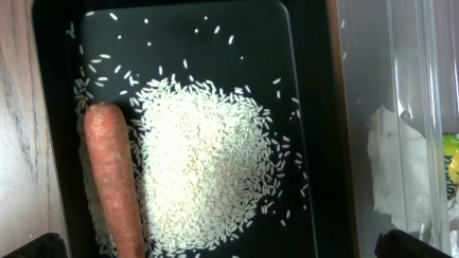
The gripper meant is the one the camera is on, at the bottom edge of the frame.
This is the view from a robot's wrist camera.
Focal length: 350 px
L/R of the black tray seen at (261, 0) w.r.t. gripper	right
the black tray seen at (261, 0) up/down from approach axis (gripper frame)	up 4.5 centimetres
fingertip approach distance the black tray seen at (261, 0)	21.2 centimetres
